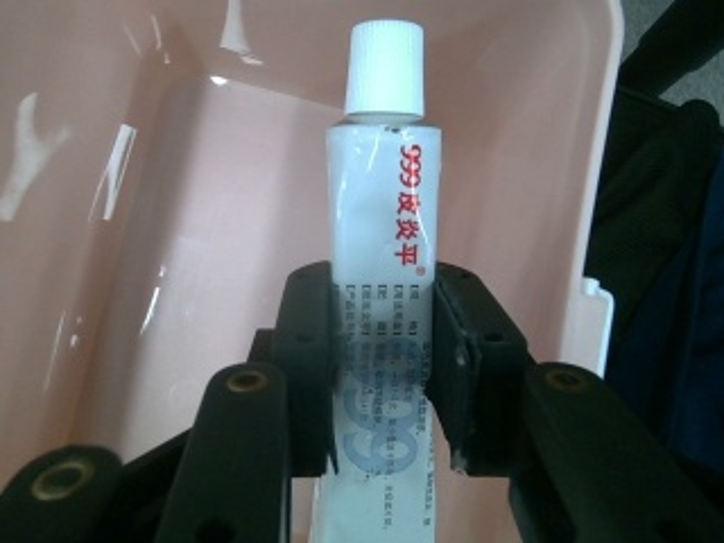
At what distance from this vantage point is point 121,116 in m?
0.217

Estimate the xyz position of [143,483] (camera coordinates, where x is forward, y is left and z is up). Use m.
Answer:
(0.062, 0.028, -0.028)

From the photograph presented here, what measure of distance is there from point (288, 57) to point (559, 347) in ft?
0.542

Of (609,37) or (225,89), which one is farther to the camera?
(225,89)

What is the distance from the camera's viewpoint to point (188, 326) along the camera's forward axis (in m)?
0.225

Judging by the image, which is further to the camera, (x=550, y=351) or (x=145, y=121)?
(x=145, y=121)

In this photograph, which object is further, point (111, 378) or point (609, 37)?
point (111, 378)

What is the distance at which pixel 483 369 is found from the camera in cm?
7.7

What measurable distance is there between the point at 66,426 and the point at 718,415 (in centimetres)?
33.9

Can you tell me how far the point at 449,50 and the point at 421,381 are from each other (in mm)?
135

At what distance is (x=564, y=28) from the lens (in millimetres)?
145

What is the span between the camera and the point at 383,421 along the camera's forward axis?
0.098 m

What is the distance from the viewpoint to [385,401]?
98mm

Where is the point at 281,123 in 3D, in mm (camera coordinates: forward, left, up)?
(241, 40, 73)

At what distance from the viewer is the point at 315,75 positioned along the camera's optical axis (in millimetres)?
225

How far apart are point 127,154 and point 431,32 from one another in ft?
0.473

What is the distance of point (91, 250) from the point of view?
214mm

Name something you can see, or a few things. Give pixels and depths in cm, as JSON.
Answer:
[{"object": "white tube", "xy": [385, 213], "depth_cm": 9.5}]
